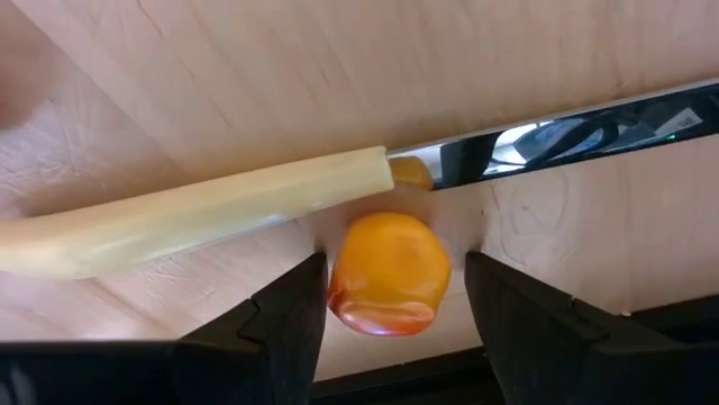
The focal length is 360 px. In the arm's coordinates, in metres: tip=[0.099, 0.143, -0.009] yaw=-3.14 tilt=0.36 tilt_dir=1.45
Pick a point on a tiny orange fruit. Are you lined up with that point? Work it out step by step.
Tiny orange fruit: at (388, 273)
Going straight down, the gripper lands at: (395, 267)
Gap right in the image ≈ -0.003 m
Gap up in the image ≈ 0.016 m
Image right, in the arm's axes = (cos(yaw), sin(yaw)) = (cos(-3.14), sin(-3.14)) = (-1.000, -0.002)
Image up, in the arm's axes = (-sin(yaw), cos(yaw)) = (0.002, -1.000)
Move = gap right × image right + gap up × image up = -0.003 × (-1.000, -0.002) + 0.016 × (0.002, -1.000) = (0.003, -0.016) m
Goal = tip + move = (0.099, 0.143) + (0.003, -0.016) = (0.102, 0.127) m
Distance to move = √(0.003² + (-0.016)²) = 0.016 m
Lined up (within 0.02 m)? 0.016 < 0.02, so yes
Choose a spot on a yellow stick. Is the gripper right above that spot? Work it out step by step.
Yellow stick: at (192, 219)
Going straight down, the gripper lands at: (395, 267)
Gap right in the image ≈ -0.047 m
Gap up in the image ≈ 0.031 m
Image right, in the arm's axes = (cos(yaw), sin(yaw)) = (cos(-3.14), sin(-3.14)) = (-1.000, -0.002)
Image up, in the arm's axes = (-sin(yaw), cos(yaw)) = (0.002, -1.000)
Move = gap right × image right + gap up × image up = -0.047 × (-1.000, -0.002) + 0.031 × (0.002, -1.000) = (0.047, -0.031) m
Goal = tip + move = (0.099, 0.143) + (0.047, -0.031) = (0.146, 0.112) m
Distance to move = √(0.047² + (-0.031)²) = 0.056 m
Lined up (within 0.02 m)? 0.056 ≥ 0.02, so no
